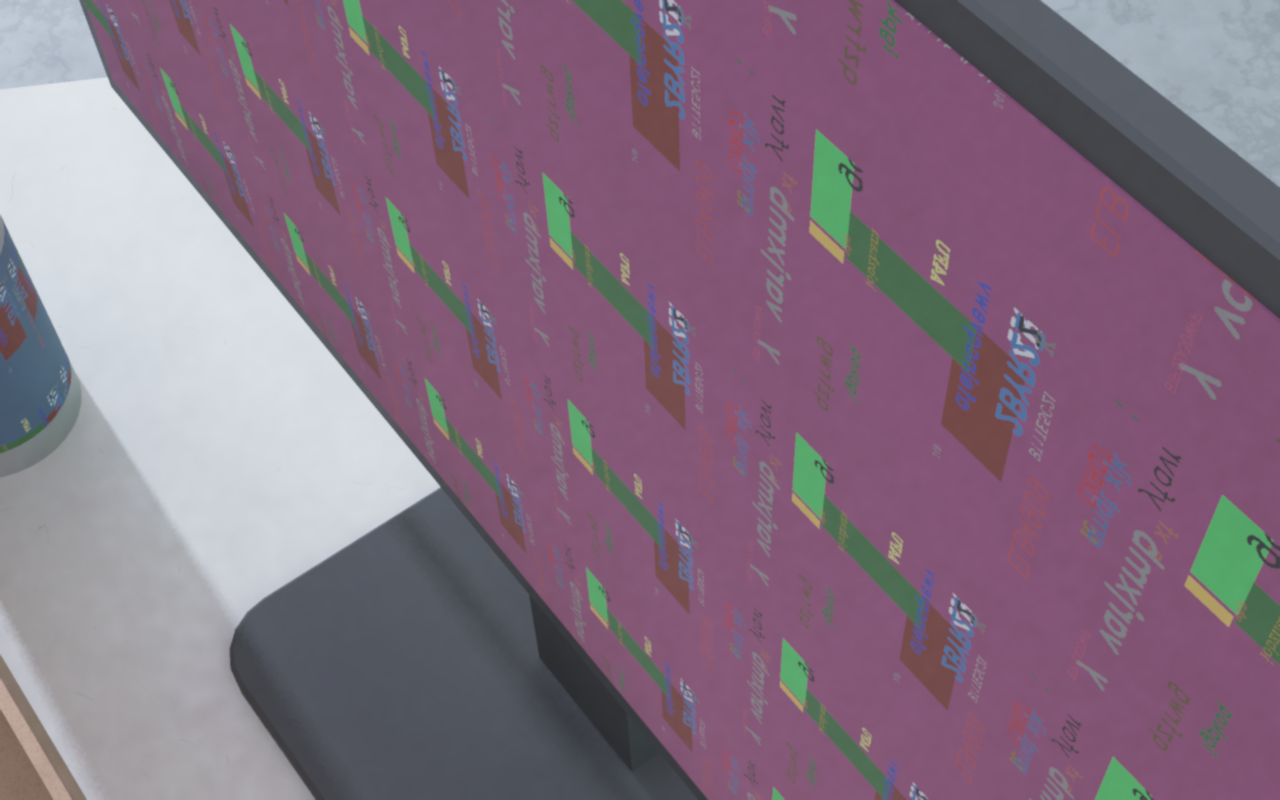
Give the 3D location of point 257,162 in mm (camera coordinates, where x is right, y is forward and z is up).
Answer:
(-118, 585, 73)

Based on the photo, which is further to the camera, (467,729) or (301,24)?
(467,729)

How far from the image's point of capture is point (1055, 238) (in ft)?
0.795

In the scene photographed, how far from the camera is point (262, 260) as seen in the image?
0.656m

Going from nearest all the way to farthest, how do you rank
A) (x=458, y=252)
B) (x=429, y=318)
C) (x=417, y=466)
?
(x=458, y=252) < (x=429, y=318) < (x=417, y=466)

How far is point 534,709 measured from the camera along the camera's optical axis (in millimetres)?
660

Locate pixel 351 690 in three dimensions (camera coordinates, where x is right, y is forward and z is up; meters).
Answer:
(-0.101, 0.666, -0.102)

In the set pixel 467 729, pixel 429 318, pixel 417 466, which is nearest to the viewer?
pixel 429 318

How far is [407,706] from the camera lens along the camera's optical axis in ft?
2.173

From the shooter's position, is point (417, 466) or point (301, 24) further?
point (417, 466)

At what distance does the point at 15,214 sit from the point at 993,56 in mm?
657

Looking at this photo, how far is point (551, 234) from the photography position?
1.307ft

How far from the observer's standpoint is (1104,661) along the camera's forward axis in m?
0.293

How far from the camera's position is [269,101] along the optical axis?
1.752ft

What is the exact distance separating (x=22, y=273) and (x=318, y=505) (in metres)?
0.138

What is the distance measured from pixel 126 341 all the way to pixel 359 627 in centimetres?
17.5

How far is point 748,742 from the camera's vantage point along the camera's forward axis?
18.71 inches

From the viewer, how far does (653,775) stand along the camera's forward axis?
64.5cm

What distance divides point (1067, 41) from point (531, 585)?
375 mm

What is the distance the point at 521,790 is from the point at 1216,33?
4.202 ft

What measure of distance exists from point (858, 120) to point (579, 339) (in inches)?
6.30

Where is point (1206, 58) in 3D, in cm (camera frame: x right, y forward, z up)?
(50.3, 168.3, 30.3)

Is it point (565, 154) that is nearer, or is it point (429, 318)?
point (565, 154)
